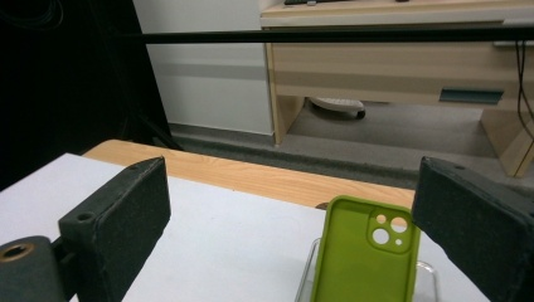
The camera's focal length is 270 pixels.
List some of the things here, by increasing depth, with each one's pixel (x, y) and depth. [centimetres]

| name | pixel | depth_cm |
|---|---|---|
| green phone case | [368, 251] | 23.4 |
| white paper sheet | [218, 244] | 34.5 |
| wooden desk | [306, 189] | 44.5 |
| wooden desk | [417, 73] | 118.3 |
| office chair base | [338, 105] | 182.6 |

